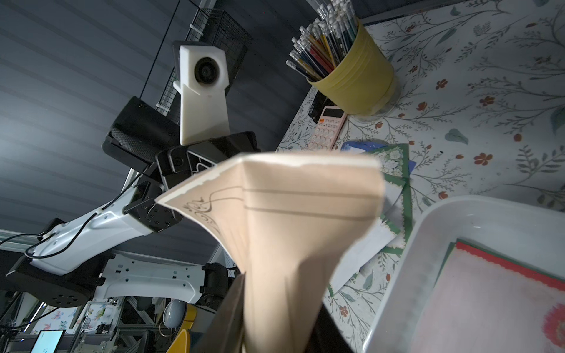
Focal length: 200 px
Is the spot at pixel (84, 238) nearer than 60 cm to the camera or not?
Yes
If you stretched a string from the spot at pixel (84, 238) straight to the pink calculator at (329, 128), how long would it be?
About 50 cm.
depth of the spot at pixel (421, 265)
Depth: 24 cm.
